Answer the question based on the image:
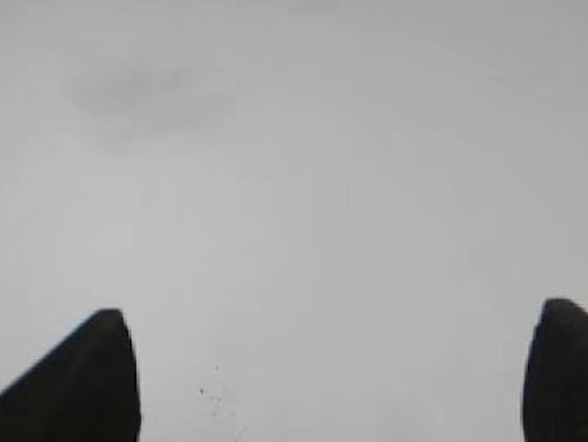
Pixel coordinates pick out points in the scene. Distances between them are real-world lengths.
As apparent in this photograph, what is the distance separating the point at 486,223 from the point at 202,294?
0.396 feet

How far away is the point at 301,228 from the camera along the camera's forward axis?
33.1cm

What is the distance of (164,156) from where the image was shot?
0.34 meters

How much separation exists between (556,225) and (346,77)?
111mm

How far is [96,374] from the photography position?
10.2 cm

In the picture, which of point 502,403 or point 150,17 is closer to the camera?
point 502,403

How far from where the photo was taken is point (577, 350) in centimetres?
9.9

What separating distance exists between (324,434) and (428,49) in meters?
0.17

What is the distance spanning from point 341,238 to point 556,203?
92mm

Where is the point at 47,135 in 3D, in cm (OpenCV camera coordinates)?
(-10.5, -3.7, 34.8)

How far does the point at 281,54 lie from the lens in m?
0.35

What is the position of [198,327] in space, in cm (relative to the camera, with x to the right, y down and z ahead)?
(-3.8, 4.2, 32.1)

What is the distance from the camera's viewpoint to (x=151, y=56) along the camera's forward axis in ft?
1.17

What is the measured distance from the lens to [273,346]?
0.32 m

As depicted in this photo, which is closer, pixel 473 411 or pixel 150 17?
pixel 473 411

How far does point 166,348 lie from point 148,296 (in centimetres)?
2.2

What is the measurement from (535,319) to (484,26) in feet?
0.44

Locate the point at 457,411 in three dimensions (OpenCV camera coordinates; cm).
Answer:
(6.3, 7.4, 30.7)

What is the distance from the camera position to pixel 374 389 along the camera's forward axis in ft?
1.02

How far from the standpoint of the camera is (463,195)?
333 millimetres
